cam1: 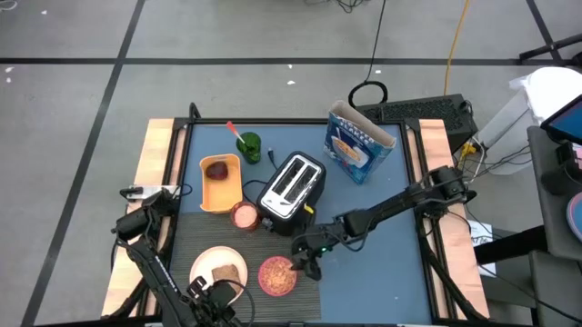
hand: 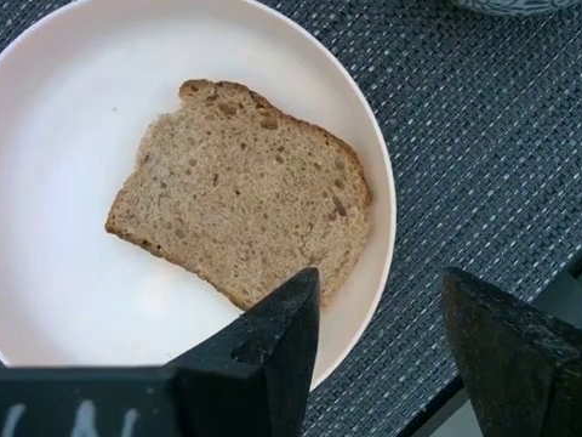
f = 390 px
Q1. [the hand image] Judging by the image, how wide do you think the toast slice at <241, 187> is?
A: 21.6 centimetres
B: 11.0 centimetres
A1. B: 11.0 centimetres

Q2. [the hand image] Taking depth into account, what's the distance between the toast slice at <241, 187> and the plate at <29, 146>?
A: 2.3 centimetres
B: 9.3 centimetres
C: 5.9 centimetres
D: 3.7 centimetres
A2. B: 9.3 centimetres

